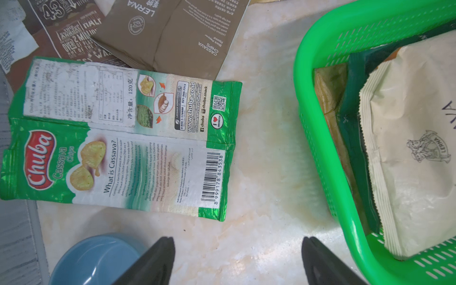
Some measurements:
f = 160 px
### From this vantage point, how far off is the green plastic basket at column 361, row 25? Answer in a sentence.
Seen from the camera, the green plastic basket at column 361, row 25 lies at a depth of 6.2 in.

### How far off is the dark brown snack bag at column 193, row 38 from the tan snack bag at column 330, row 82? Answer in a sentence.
The actual distance between the tan snack bag at column 330, row 82 and the dark brown snack bag at column 193, row 38 is close to 7.5 in.

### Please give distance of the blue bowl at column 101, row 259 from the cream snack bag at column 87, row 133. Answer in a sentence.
As the crow flies, the blue bowl at column 101, row 259 to the cream snack bag at column 87, row 133 is 6.3 in.

